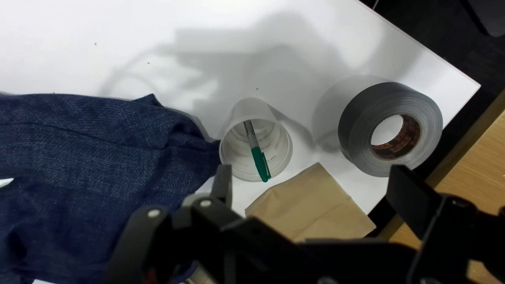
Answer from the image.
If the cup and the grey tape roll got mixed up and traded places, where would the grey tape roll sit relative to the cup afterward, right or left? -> Left.
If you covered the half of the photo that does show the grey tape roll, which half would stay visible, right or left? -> Left.
